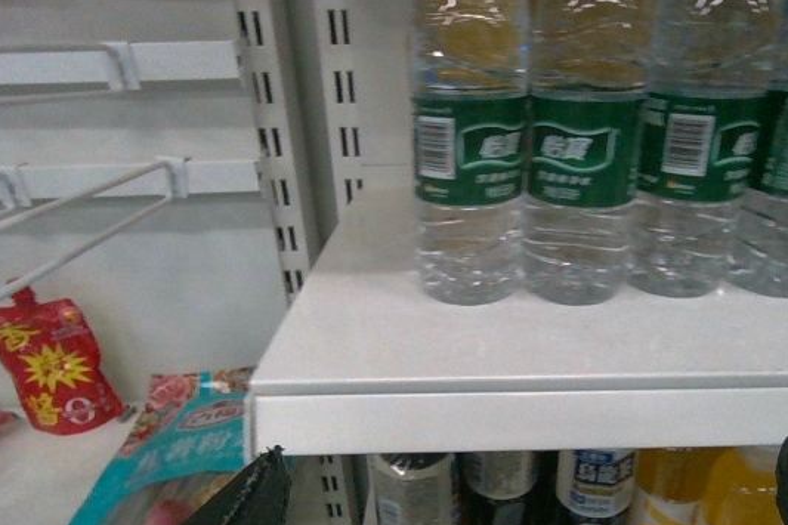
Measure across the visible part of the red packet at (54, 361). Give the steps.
True span ≈ 9.4 cm
Edge pixels: (14, 383), (95, 340)
Span in pixels = √((95 − 14)² + (383 − 340)²) = 92 px
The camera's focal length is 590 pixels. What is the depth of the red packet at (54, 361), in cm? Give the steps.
Distance from the camera = focal length × true span / span in pixels = 590 × 9.4 / 92 = 60.3 cm
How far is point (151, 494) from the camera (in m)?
0.500
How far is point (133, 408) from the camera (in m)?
0.669
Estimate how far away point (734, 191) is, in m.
0.325
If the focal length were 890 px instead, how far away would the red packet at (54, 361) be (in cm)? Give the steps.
Distance from the camera = focal length × true span / span in pixels = 890 × 9.4 / 92 = 90.9 cm
